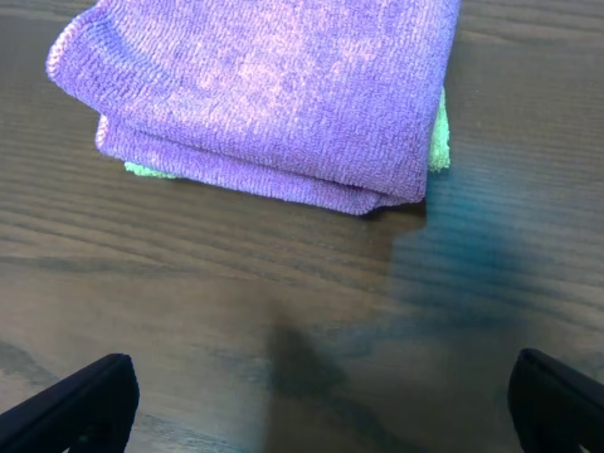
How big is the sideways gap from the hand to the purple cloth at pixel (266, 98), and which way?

0.017 m to the left

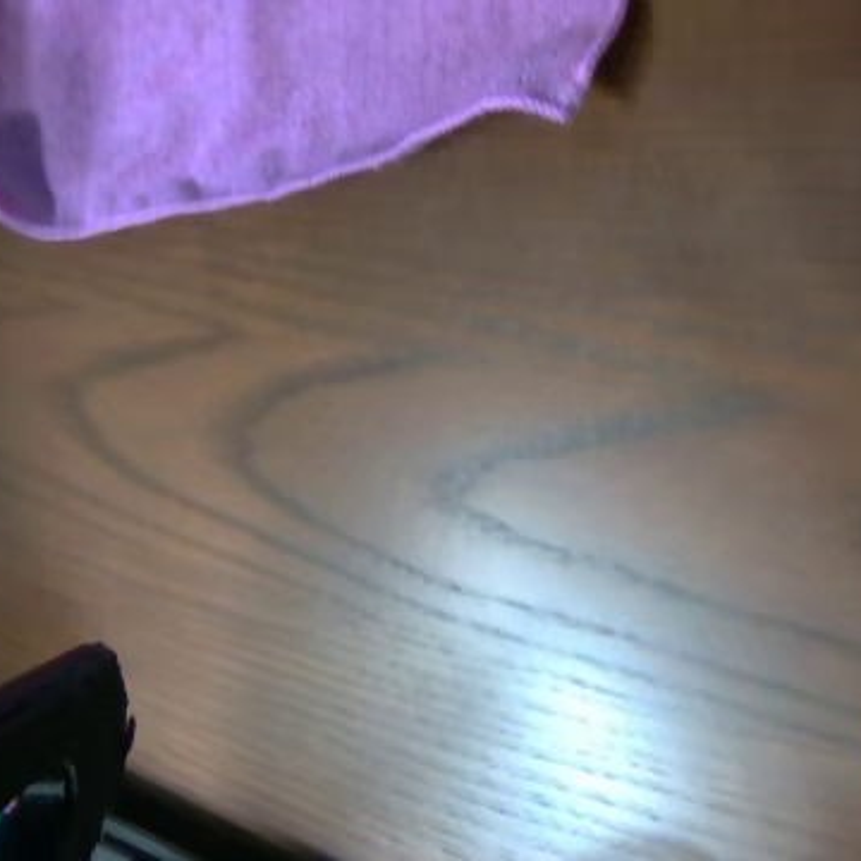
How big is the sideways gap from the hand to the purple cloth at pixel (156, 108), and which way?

0.136 m to the left

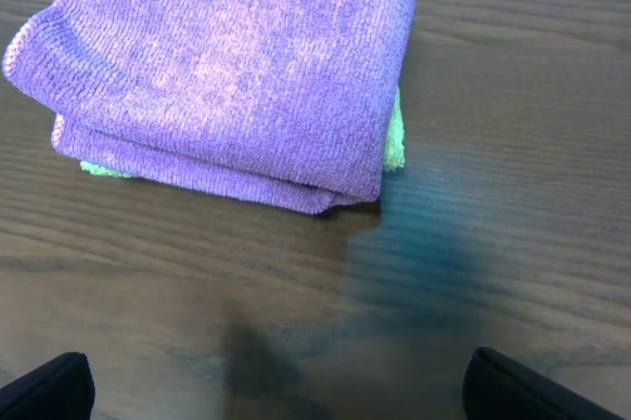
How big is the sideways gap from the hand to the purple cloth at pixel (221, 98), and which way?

0.017 m to the left

